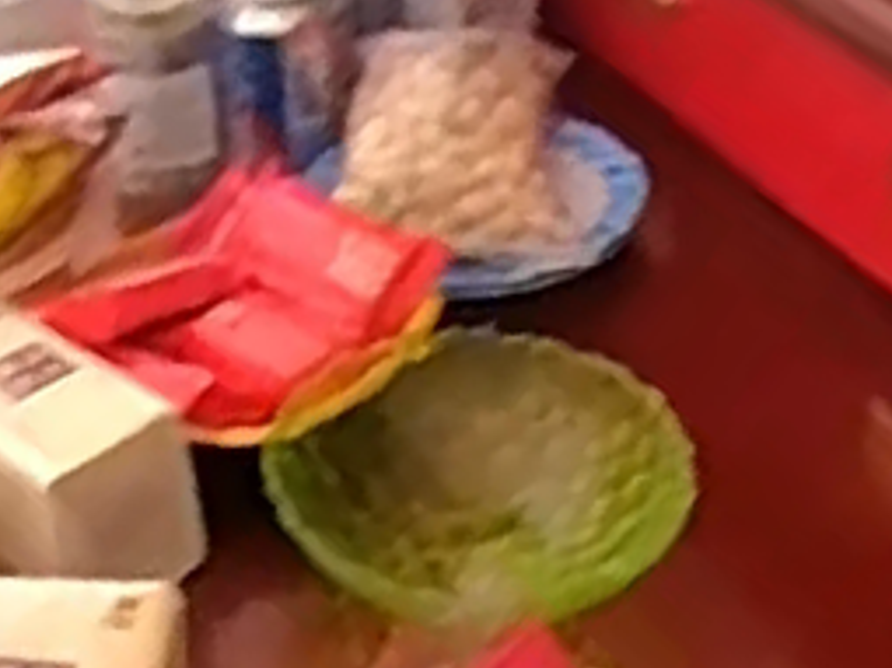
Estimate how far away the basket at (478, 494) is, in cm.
78.3
